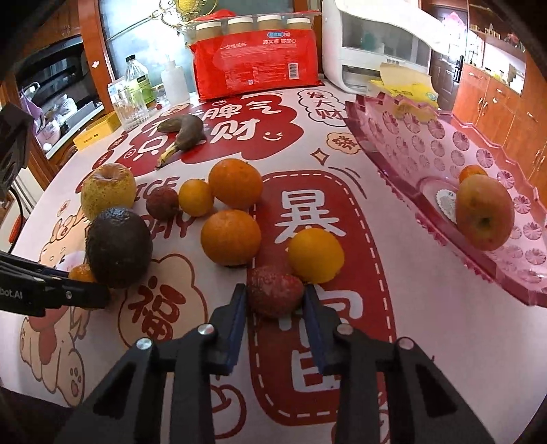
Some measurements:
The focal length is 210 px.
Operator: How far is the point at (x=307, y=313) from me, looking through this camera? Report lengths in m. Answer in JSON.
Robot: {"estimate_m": 0.101}
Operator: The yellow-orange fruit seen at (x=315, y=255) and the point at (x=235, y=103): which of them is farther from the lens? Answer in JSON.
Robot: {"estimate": "point at (x=235, y=103)"}
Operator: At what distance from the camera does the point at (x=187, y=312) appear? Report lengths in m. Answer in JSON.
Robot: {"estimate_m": 0.126}
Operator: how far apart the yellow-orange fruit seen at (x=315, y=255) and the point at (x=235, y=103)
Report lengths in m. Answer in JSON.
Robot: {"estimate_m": 0.383}
